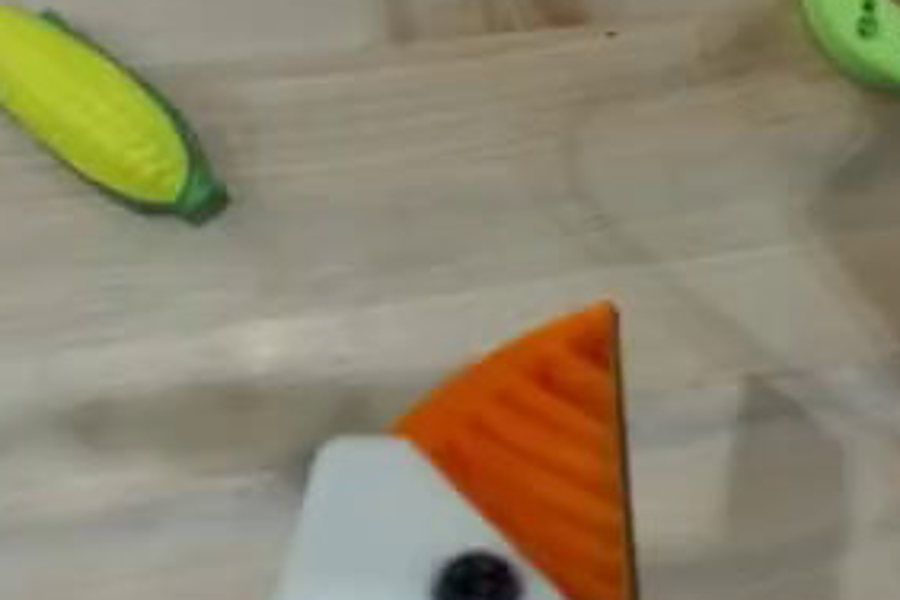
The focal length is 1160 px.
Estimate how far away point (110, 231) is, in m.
0.39
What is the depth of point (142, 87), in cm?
36.9
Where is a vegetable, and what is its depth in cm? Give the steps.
Position in the image: (90, 110)
Endpoints: (58, 162), (129, 71)
Apparent size = √((129 - 58)² + (162 - 71)²) = 115 px
True size ≈ 3.6 cm
Distance from the camera = focal length × true size / apparent size = 1160 × 3.6 / 115 = 36.3 cm
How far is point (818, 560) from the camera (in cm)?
43.2
